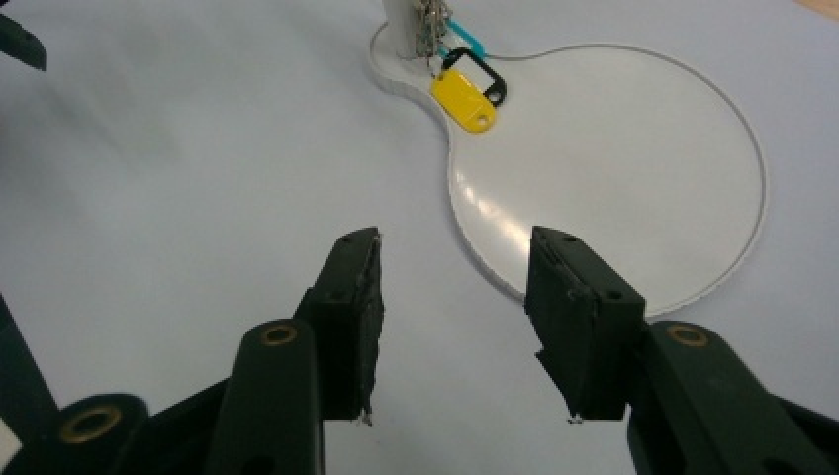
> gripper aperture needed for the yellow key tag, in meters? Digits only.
0.022
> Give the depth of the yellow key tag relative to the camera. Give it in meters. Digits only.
0.266
